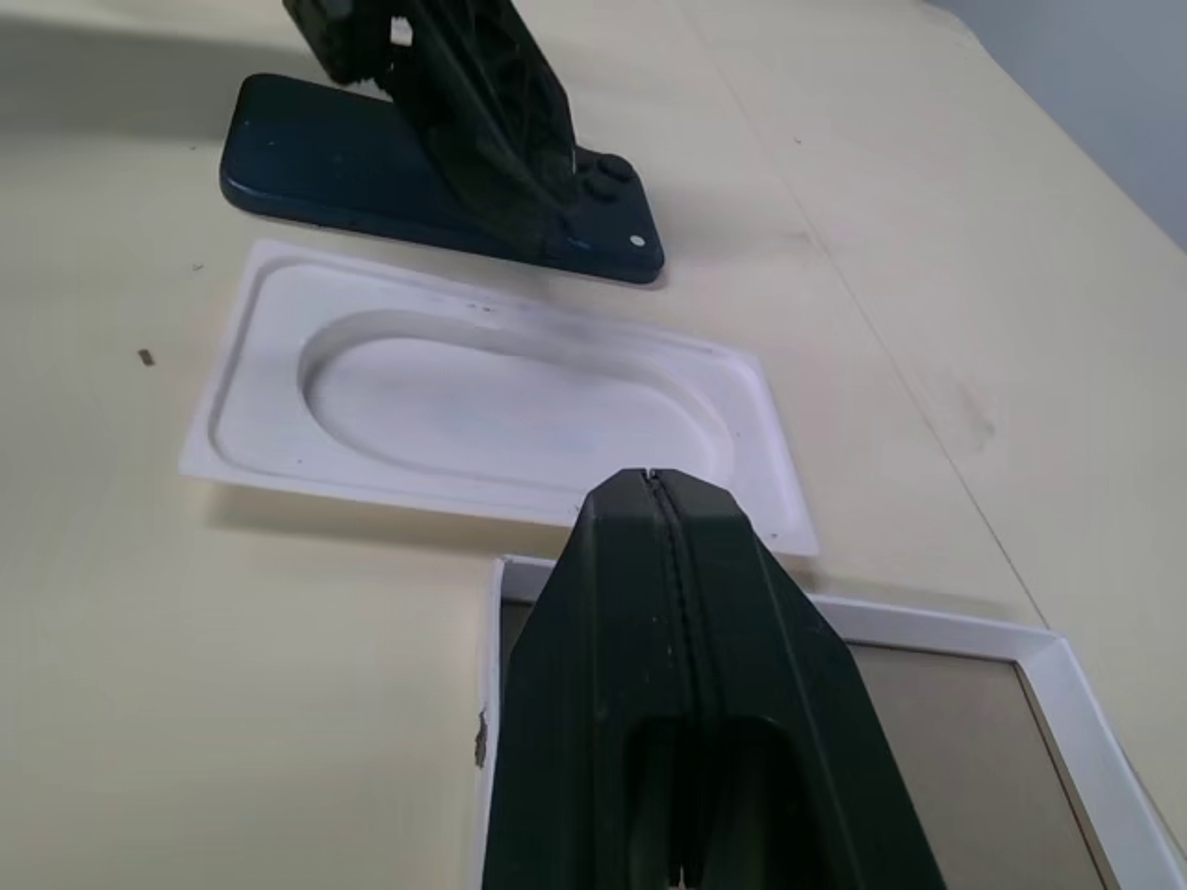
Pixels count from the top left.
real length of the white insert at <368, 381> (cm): 17.7
